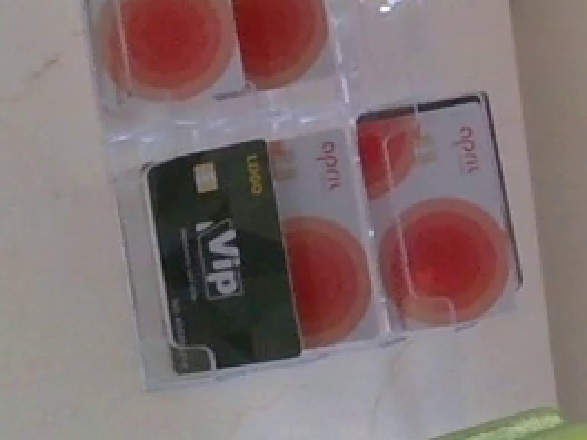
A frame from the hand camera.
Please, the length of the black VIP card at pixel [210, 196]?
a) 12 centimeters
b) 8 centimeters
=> b
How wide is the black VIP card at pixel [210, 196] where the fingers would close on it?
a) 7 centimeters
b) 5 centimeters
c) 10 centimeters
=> b
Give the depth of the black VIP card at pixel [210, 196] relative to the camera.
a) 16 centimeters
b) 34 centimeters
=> b
